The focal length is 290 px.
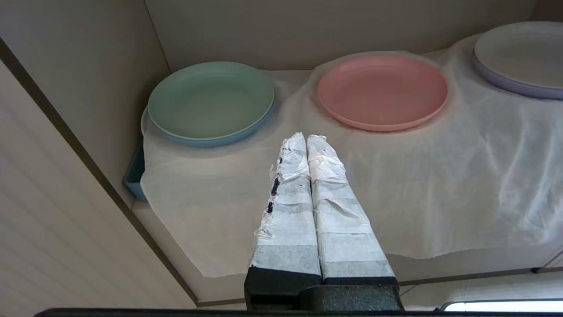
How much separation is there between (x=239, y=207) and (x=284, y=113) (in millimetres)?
167

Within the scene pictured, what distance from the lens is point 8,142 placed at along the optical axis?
11.52 inches

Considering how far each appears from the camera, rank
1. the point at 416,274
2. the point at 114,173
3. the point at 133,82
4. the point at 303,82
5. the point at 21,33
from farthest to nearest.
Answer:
the point at 416,274 → the point at 303,82 → the point at 133,82 → the point at 114,173 → the point at 21,33

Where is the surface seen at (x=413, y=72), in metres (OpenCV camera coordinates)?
(0.224, -0.154, 0.491)

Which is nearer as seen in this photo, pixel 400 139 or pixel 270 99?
pixel 400 139

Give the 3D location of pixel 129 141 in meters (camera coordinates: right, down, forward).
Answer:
(-0.227, -0.031, 0.422)

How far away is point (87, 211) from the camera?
383mm

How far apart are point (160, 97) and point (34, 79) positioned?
0.198 metres

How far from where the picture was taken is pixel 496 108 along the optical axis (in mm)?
421

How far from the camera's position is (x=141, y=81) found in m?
0.489

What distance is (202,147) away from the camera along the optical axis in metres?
0.399

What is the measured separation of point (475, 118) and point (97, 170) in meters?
0.519

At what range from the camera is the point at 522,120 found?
408mm

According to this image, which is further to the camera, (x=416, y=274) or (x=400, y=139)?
(x=416, y=274)

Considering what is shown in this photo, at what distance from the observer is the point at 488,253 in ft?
1.985

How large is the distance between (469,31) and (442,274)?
550mm

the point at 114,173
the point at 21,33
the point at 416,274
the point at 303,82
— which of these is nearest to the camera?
the point at 21,33

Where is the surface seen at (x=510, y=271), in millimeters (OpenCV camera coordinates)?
(537, 256, 669)

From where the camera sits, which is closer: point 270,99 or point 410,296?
point 270,99

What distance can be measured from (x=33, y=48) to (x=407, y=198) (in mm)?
478

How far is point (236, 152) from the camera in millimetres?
396

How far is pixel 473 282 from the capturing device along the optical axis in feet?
2.211

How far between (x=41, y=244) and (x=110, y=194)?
0.172 meters
